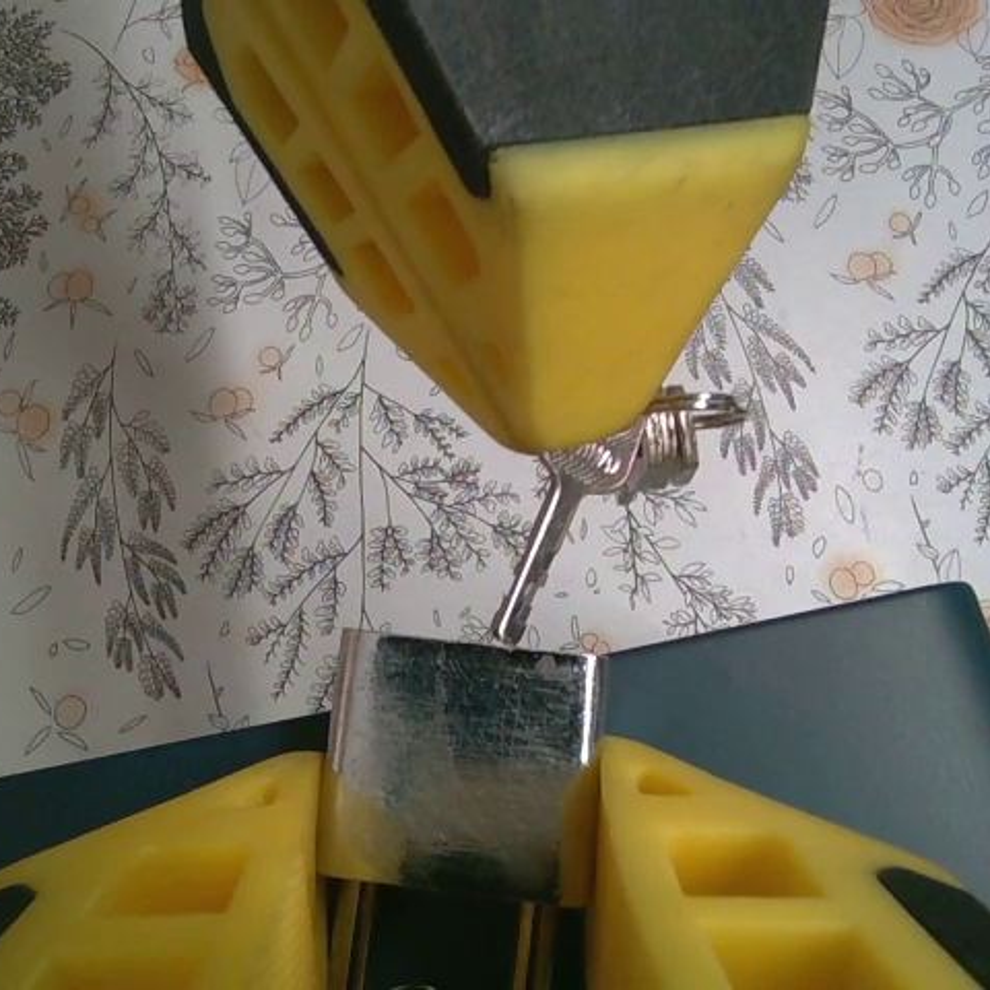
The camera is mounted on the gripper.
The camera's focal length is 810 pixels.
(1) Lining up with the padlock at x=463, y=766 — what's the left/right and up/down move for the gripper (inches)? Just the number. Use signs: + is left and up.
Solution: (+0.0, +0.4)
